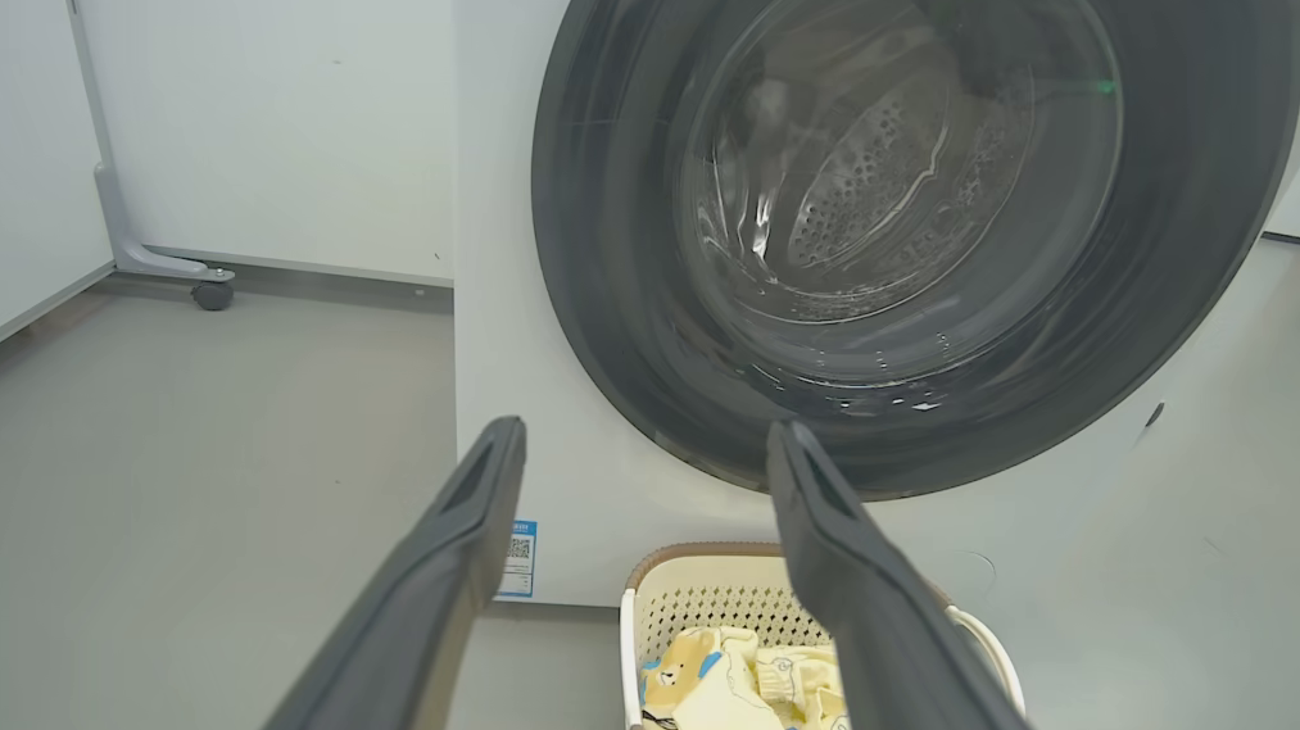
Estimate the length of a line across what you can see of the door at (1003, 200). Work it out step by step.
Actual size ~ 48.9 cm
Opposite edges: (533, 200), (1272, 200)
Apparent size = 1272 - 533 = 739 px
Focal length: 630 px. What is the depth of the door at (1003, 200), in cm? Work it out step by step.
Depth = focal length * actual size / apparent size = 630 * 48.9 / 739 = 41.7 cm
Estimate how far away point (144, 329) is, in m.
1.015
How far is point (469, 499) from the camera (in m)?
0.092
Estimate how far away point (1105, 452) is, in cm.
56.2
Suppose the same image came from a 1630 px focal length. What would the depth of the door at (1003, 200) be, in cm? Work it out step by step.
Depth = focal length * actual size / apparent size = 1630 * 48.9 / 739 = 107.9 cm
